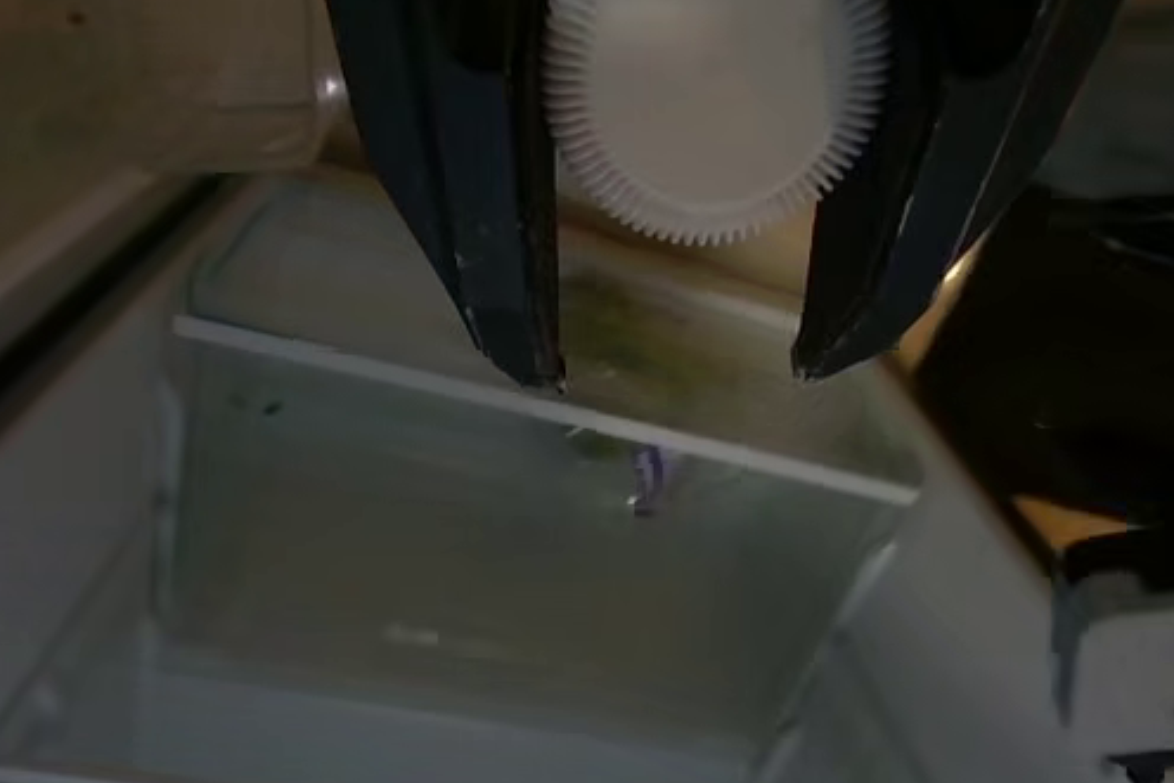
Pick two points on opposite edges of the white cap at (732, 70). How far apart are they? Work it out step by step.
Real span: about 2.8 cm
Edges: (547, 70), (884, 70)
Span in pixels = 884 - 547 = 337 px
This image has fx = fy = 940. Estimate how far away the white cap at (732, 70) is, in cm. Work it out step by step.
Distance from the camera = focal length * real span / span in pixels = 940 * 2.8 / 337 = 7.8 cm
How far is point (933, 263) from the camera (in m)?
0.083
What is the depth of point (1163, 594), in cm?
20.2
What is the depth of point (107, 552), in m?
0.439
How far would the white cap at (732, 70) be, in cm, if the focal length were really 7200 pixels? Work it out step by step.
Distance from the camera = focal length * real span / span in pixels = 7200 * 2.8 / 337 = 59.8 cm
